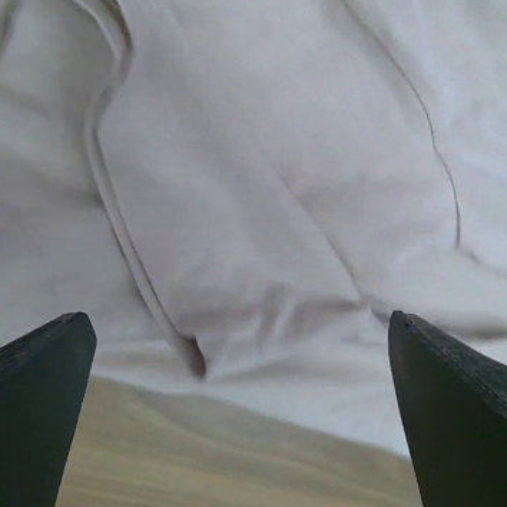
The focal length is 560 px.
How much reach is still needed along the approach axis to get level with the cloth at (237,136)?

4.0 inches

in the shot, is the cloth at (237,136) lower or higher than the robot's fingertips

higher

